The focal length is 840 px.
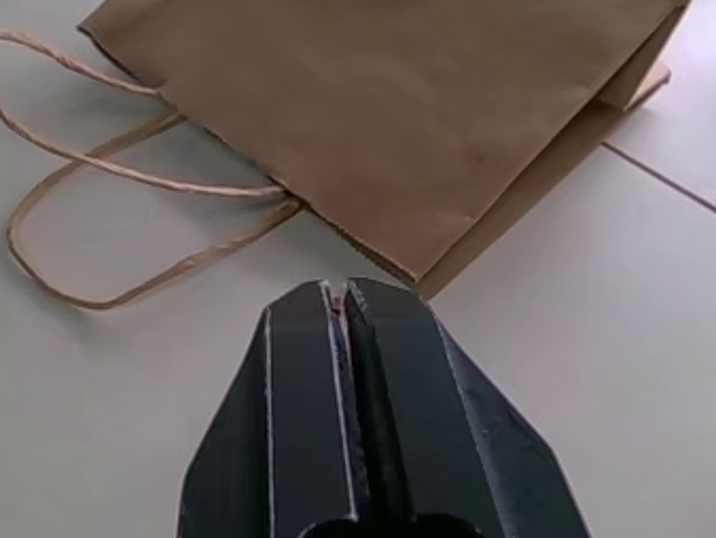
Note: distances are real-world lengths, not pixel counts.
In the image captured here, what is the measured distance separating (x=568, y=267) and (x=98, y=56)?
0.229 metres

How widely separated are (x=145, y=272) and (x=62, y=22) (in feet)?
0.566

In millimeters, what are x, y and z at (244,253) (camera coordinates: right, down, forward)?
(-41, -6, 300)

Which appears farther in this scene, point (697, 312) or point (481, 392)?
point (697, 312)

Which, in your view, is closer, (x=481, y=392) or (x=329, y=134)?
(x=481, y=392)

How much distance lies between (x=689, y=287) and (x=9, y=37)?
12.35 inches

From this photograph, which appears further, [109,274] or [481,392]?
[109,274]

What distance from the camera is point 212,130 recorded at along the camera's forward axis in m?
0.326

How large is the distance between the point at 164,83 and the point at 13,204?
0.259 feet

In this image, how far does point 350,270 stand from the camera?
0.297 m

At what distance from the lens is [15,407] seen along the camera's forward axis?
25.5cm

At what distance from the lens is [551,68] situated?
0.310 meters

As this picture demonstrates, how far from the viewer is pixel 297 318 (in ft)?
0.269

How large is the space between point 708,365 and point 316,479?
0.238 meters

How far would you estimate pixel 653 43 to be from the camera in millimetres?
317

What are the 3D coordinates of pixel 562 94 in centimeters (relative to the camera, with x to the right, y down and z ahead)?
(7.2, -6.2, 30.4)

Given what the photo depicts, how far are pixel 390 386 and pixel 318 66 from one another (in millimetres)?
276

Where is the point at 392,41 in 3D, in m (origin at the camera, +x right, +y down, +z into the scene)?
(0.013, -0.089, 0.331)

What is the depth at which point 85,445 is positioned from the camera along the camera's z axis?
0.248 m

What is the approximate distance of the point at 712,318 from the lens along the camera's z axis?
0.287 meters

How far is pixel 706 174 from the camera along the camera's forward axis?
33.2cm
